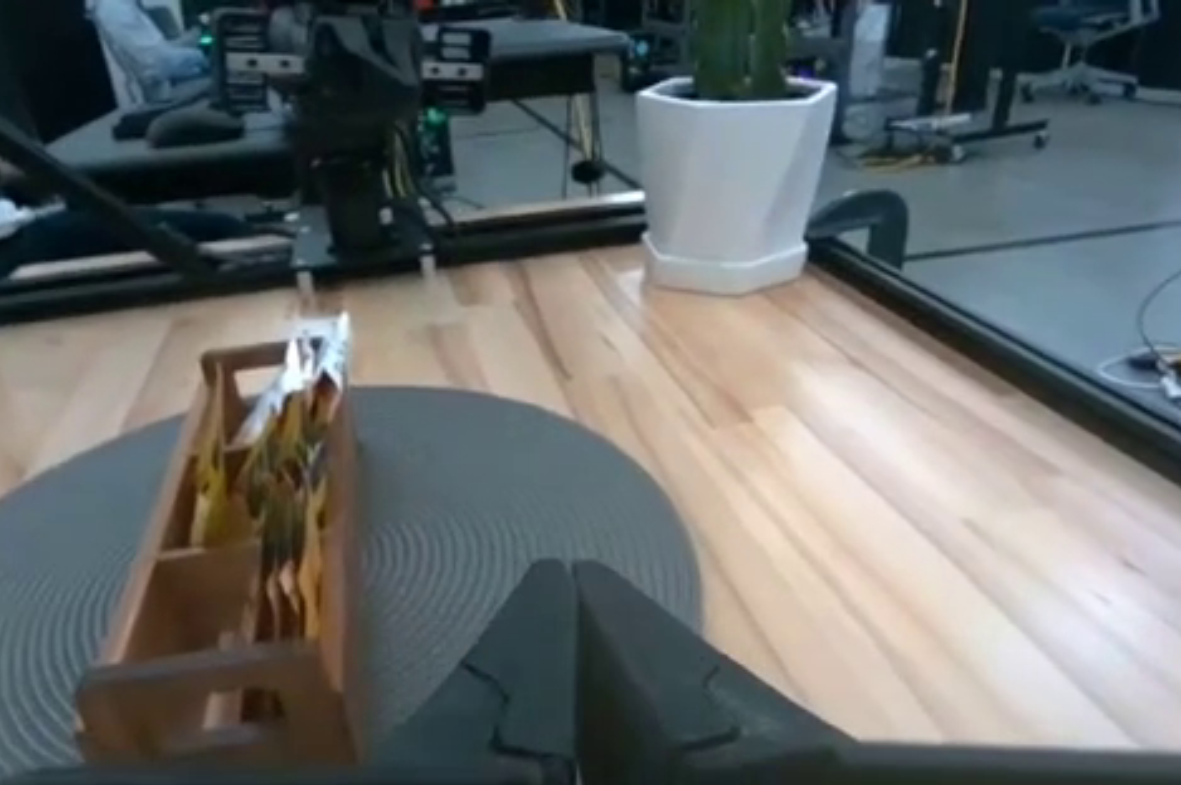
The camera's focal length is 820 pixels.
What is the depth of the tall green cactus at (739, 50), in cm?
56.4
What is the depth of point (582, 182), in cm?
144.9
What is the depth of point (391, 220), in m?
0.727
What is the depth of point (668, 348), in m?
0.548
